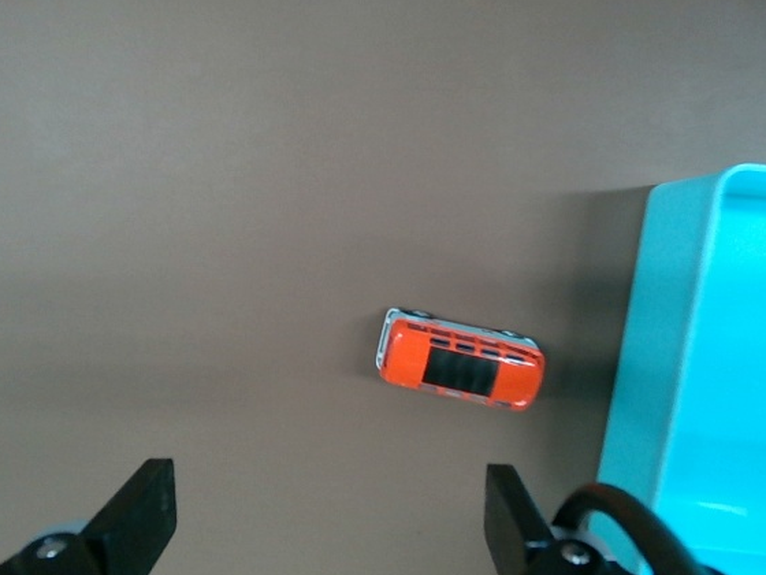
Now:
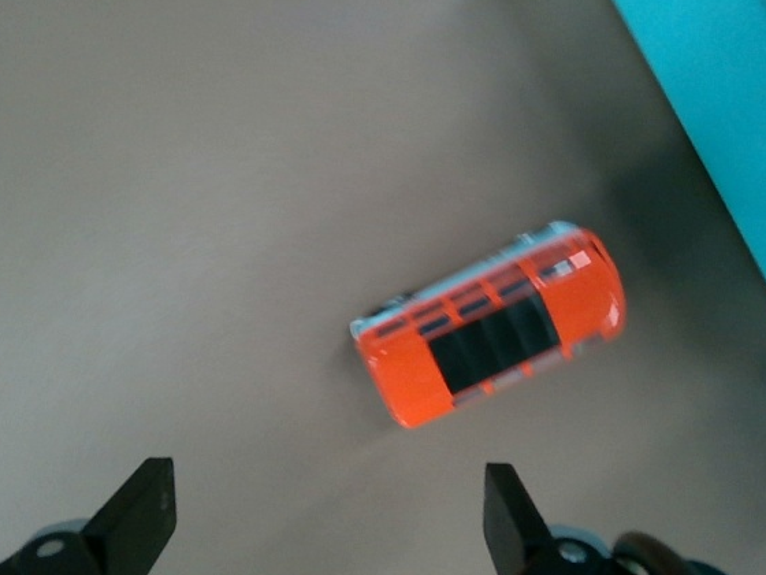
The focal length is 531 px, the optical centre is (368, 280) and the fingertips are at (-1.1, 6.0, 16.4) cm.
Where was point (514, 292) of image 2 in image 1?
[488, 355]
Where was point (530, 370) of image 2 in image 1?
[466, 396]
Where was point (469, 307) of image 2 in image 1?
[462, 346]
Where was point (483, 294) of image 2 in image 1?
[473, 345]
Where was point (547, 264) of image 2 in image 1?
[512, 355]
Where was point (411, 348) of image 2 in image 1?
[420, 343]
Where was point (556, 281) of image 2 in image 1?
[510, 365]
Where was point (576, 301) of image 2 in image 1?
[512, 381]
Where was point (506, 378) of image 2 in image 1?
[453, 392]
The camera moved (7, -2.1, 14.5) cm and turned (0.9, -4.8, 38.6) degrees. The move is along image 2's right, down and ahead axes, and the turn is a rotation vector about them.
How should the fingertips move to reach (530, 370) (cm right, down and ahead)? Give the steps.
Same point in image 1: (466, 396)
Lens distortion: small
With the camera's turn undone = (466, 396) rotated by (-0.9, 4.8, -38.6) degrees = (565, 303)
Parallax in y = 303 − 370 = -67 px
Pixels from centre = 303 − 280 = 23 px
Depth = (focal length × move down − pixels from centre × move ahead) ÷ parallax = (531 × (-2.1) − 23 × 14.5) ÷ (-67) = (-1115.1 − 333.5) ÷ (-67) = -1448.6 ÷ (-67) = 21.6 cm
Right of the camera = (x − centre x) × depth ÷ focal length = (530 − 368) × 21.6 ÷ 531 = 6.6 cm
Down from the camera = (y − centre y) × depth ÷ focal length = (370 − 280) × 21.6 ÷ 531 = 3.7 cm
Offset = (right, down, depth) − fingertips = (6.6, 3.7, 21.6) − (-1.1, 6.0, 16.4) = (7.7, -2.3, 5.2) cm
Would closing now pinch that exact spot? no
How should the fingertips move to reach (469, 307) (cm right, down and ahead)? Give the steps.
Same point in image 1: (462, 346)
Lens distortion: small
With the camera's turn undone = (462, 346) rotated by (-0.9, 4.8, -38.6) degrees = (530, 266)
Parallax in x = 530 − 469 = 61 px
Pixels from centre = 530 − 368 = 162 px
Depth = (focal length × move right − pixels from centre × move ahead) ÷ parallax = (531 × 7 − 162 × 14.5) ÷ 61 = (3717 − 2349) ÷ 61 = 1368 ÷ 61 = 22.4 cm
Right of the camera = (x − centre x) × depth ÷ focal length = (469 − 368) × 22.4 ÷ 531 = 4.3 cm
Down from the camera = (y − centre y) × depth ÷ focal length = (307 − 280) × 22.4 ÷ 531 = 1.1 cm
Offset = (right, down, depth) − fingertips = (4.3, 1.1, 22.4) − (-1.1, 6.0, 16.4) = (5.4, -4.9, 6.0) cm
Would closing now pinch that exact spot? no
